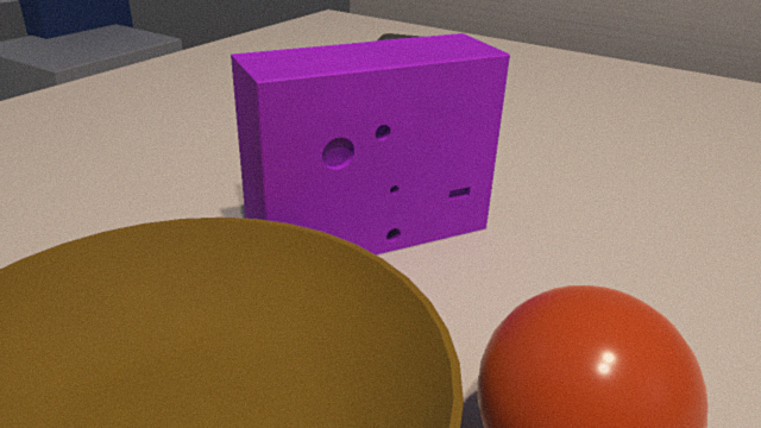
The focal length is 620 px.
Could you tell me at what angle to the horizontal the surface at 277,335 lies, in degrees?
27 degrees
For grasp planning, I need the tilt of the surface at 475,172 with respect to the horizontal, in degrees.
90 degrees
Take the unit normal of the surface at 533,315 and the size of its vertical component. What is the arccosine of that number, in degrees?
37 degrees
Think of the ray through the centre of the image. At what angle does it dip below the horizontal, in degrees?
30 degrees
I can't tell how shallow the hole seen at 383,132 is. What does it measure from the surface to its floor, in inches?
0.2 in
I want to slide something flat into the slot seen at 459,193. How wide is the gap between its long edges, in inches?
0.2 in
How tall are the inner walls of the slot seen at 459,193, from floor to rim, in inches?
0.2 in
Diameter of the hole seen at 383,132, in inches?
0.3 in
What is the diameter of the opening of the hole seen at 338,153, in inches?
0.6 in
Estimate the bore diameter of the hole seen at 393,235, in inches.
0.3 in
